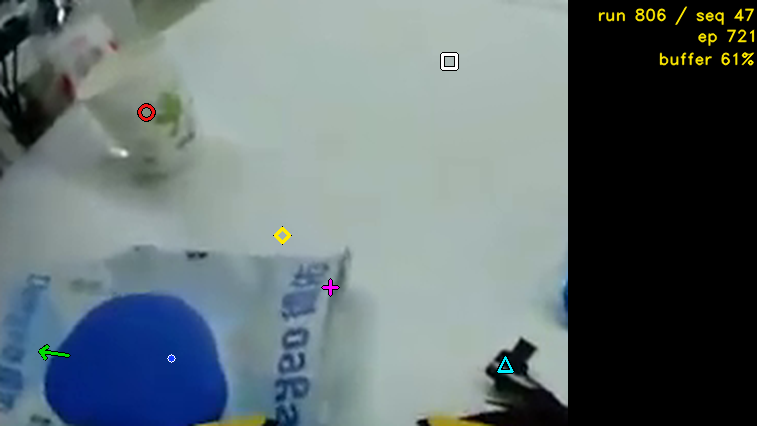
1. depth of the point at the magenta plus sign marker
16.8 cm
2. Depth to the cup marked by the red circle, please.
25.8 cm
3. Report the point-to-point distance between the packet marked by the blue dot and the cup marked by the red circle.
15.2 cm
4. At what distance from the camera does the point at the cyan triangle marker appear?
12.5 cm
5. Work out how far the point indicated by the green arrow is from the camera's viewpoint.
20.8 cm
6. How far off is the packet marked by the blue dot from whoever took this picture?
18.2 cm
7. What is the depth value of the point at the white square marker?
27.7 cm
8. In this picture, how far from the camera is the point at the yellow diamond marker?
22.1 cm
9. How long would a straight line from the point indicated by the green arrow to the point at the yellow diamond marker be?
15.2 cm
